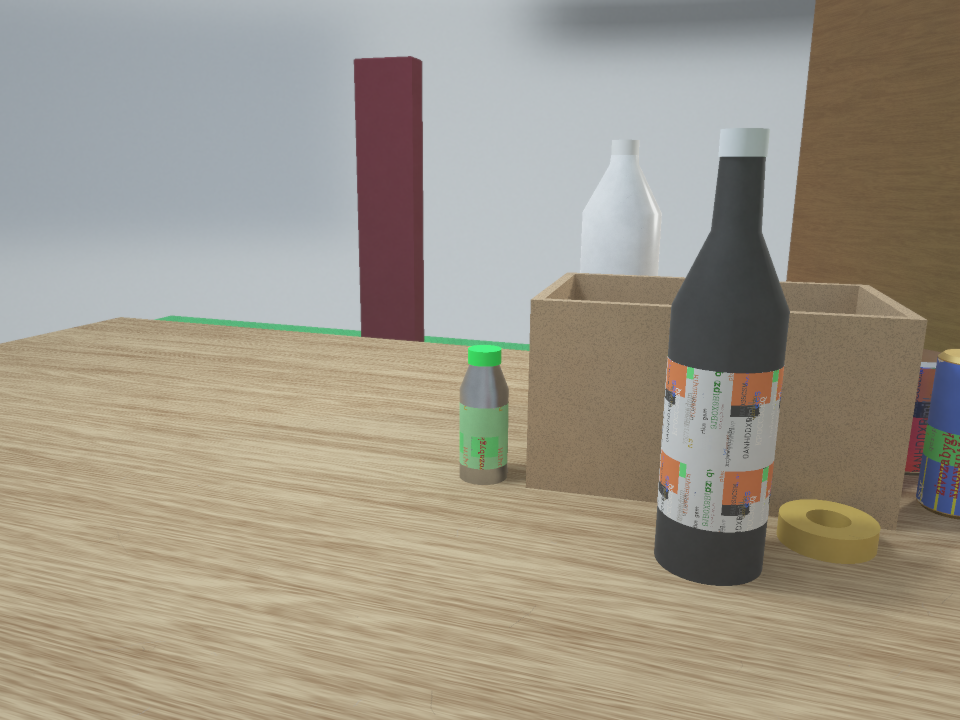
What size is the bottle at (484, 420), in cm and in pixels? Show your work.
Real size ~ 12.6 cm
Edge pixels: (484, 345), (484, 484)
Size in the image = 484 - 345 = 139 px
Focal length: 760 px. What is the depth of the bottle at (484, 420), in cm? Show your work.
Distance = focal length * real size / size in the image = 760 * 12.6 / 139 = 68.9 cm
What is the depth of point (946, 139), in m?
4.286
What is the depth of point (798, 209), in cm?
560.7
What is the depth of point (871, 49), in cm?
482.2
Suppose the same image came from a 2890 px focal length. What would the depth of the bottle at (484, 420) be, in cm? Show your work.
Distance = focal length * real size / size in the image = 2890 * 12.6 / 139 = 262.0 cm
